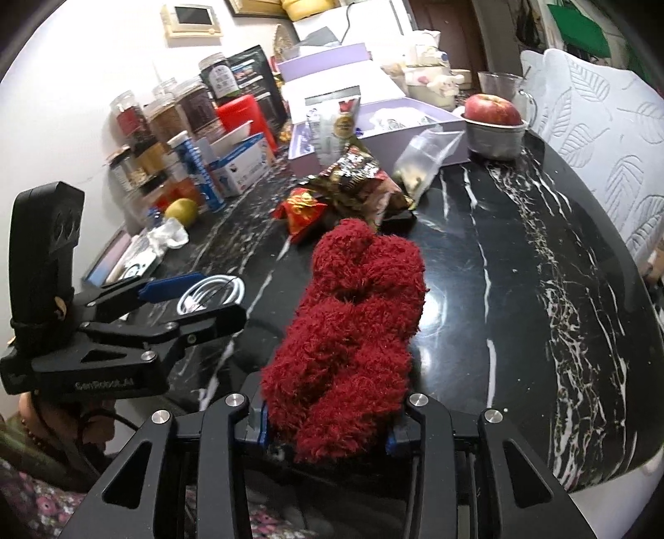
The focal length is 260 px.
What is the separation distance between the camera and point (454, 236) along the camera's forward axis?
19.1cm

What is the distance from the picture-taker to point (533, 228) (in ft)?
0.548

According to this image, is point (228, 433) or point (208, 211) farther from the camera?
point (208, 211)

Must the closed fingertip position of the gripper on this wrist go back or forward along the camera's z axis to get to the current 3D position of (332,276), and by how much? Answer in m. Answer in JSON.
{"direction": "back", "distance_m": 0.036}

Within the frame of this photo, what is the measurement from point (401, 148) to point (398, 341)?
254mm

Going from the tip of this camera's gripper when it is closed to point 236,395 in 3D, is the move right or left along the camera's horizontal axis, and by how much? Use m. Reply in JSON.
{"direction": "left", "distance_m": 0.033}

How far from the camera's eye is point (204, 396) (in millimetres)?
163

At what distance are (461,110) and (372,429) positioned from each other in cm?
49.8

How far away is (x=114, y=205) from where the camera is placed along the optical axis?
0.371m

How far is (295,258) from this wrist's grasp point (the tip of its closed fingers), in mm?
123

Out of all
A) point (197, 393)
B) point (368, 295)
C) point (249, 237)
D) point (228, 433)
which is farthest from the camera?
point (249, 237)

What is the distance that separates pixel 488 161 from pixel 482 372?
0.275 metres

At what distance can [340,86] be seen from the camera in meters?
0.423

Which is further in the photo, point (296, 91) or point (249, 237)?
point (296, 91)

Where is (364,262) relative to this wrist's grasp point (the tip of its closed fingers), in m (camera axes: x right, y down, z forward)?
(0.013, -0.044, -0.034)

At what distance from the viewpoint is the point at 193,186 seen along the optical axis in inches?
14.09

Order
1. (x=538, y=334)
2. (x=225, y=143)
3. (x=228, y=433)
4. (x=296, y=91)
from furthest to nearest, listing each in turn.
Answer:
1. (x=296, y=91)
2. (x=225, y=143)
3. (x=538, y=334)
4. (x=228, y=433)

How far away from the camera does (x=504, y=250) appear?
16.6 cm

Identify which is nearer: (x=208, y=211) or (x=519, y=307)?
(x=519, y=307)

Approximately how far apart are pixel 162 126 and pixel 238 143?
144 millimetres

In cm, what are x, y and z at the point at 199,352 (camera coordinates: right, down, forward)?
(-10.8, 5.9, 19.3)

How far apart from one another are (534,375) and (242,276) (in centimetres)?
25.2

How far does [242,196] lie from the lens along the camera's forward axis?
38.5 cm

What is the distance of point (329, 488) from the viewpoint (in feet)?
0.339

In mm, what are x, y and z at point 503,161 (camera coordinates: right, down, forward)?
(229, -157, 245)

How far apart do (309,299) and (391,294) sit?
30 mm

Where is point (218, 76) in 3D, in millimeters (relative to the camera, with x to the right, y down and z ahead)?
(-204, -392, 332)
